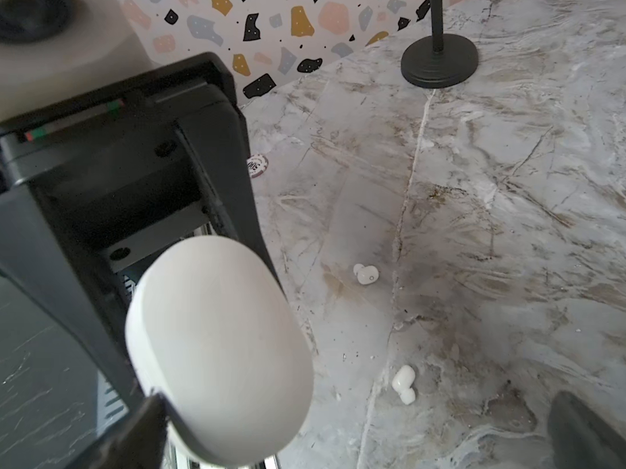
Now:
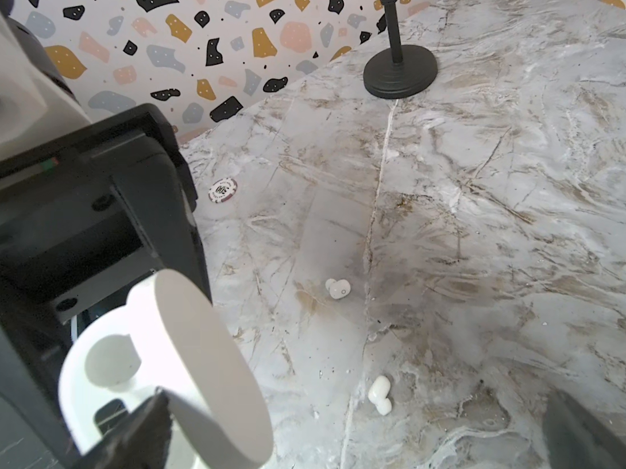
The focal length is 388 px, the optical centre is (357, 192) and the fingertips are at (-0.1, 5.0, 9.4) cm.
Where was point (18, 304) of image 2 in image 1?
[79, 245]
